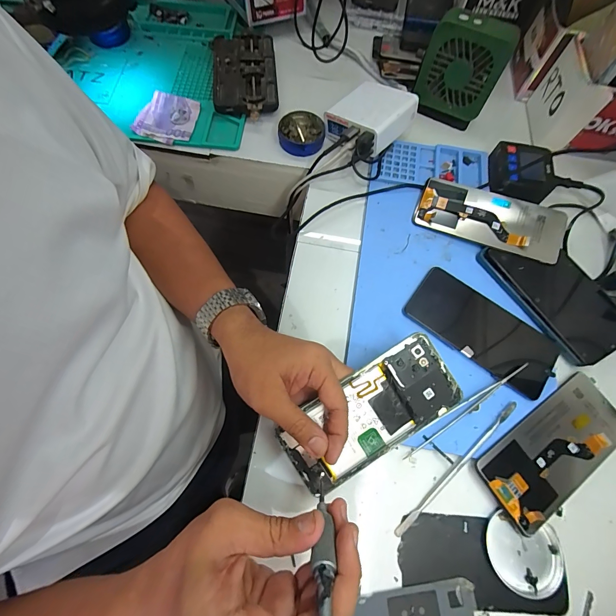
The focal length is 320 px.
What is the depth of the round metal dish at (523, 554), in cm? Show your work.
Edge pixels: (497, 510), (550, 596)
Real size ≈ 9.0 cm
Apparent size = √((550 − 497)² + (596 − 510)²) = 101 px
Distance from the camera = focal length × real size / apparent size = 320 × 9.0 / 101 = 28.5 cm
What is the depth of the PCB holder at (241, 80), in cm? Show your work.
Edge pixels: (245, 33), (246, 116)
Real size ≈ 11.9 cm
Apparent size = √((246 − 245)² + (116 − 33)²) = 83 px
Distance from the camera = focal length × real size / apparent size = 320 × 11.9 / 83 = 45.9 cm
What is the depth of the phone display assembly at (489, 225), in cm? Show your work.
Edge pixels: (418, 199), (563, 240)
Real size ≈ 18.1 cm
Apparent size = √((563 − 418)² + (240 − 199)²) = 151 px
Distance from the camera = focal length × real size / apparent size = 320 × 18.1 / 151 = 38.4 cm
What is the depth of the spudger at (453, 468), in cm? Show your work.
Edge pixels: (514, 402), (395, 535)
Real size ≈ 16.9 cm
Apparent size = √((514 − 395)² + (535 − 402)²) = 178 px
Distance from the camera = focal length × real size / apparent size = 320 × 16.9 / 178 = 30.4 cm
